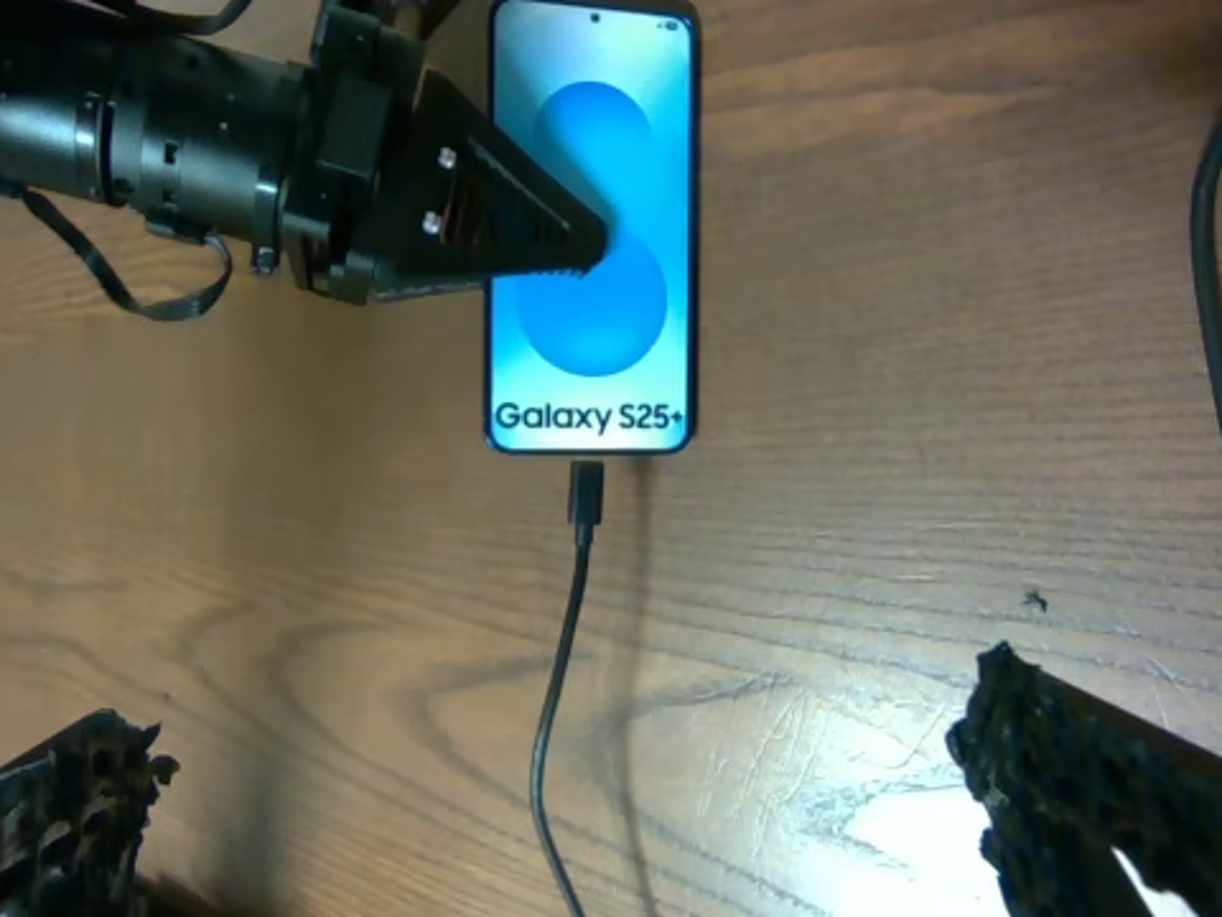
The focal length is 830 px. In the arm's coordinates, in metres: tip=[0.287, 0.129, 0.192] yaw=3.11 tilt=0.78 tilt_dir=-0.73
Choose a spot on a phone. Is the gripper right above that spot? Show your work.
Phone: at (594, 62)
Spot straight below the gripper: (917, 589)
Gap right in the picture ≈ -0.095 m
Gap up in the picture ≈ 0.181 m
Picture right, in the arm's axes = (cos(yaw), sin(yaw)) = (cos(3.11), sin(3.11)) = (-1.000, 0.032)
Picture up, in the arm's axes = (-sin(yaw), cos(yaw)) = (-0.032, -1.000)
Move = gap right × picture right + gap up × picture up = -0.095 × (-1.000, 0.032) + 0.181 × (-0.032, -1.000) = (0.089, -0.184) m
Target = tip + move = (0.287, 0.129) + (0.089, -0.184) = (0.376, -0.055) m
Length of the move = √(0.089² + (-0.184)²) = 0.204 m
Lined up (within 0.02 m)? 0.204 ≥ 0.02, so no
